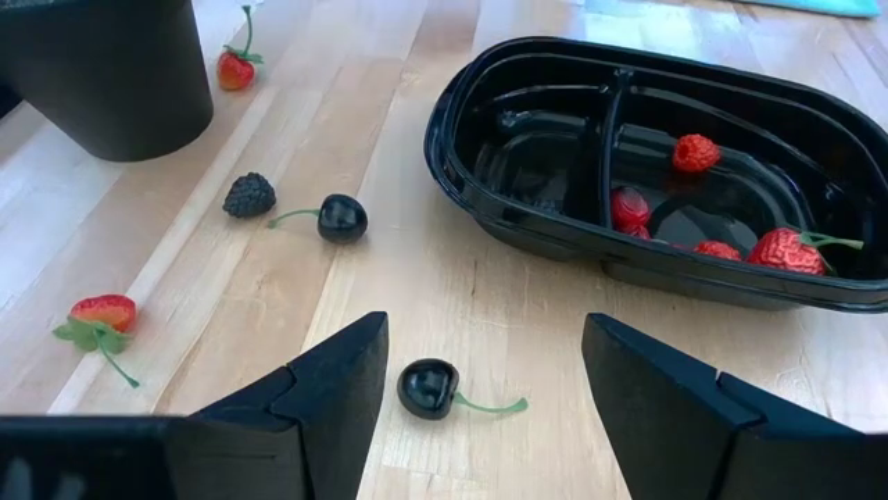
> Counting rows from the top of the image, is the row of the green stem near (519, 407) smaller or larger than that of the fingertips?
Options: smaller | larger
larger
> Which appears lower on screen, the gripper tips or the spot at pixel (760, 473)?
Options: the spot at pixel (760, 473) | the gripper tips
the spot at pixel (760, 473)
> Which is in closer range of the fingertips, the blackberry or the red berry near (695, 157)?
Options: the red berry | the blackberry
the blackberry
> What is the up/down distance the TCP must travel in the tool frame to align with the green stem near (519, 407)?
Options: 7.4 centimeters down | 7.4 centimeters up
7.4 centimeters down
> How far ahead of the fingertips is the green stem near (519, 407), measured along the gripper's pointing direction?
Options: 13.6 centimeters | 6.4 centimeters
6.4 centimeters
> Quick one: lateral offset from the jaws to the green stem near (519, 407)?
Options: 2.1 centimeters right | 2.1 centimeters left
2.1 centimeters right
